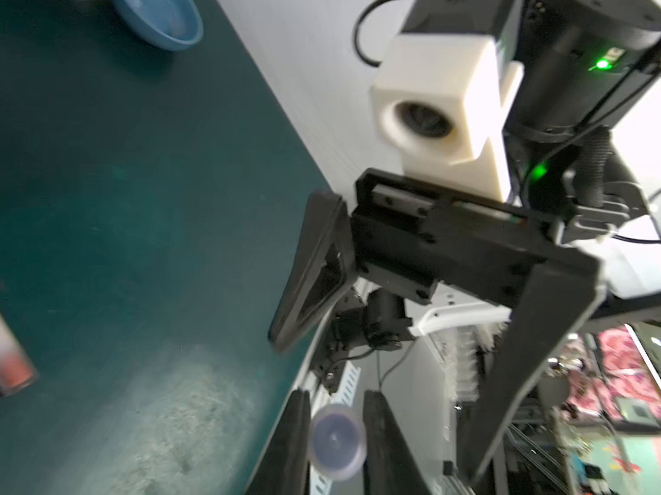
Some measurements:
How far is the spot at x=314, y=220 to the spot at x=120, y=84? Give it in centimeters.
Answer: Just about 35.3 cm.
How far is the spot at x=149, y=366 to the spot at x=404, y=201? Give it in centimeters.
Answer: Just about 29.3 cm.
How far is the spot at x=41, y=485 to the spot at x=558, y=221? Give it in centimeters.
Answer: Just about 37.0 cm.
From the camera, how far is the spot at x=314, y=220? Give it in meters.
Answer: The camera is 0.161 m from the spot at x=314, y=220.
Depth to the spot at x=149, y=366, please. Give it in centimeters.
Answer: Its depth is about 30.7 cm.
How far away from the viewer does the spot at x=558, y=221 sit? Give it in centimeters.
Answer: Somewhere near 12.9 cm.
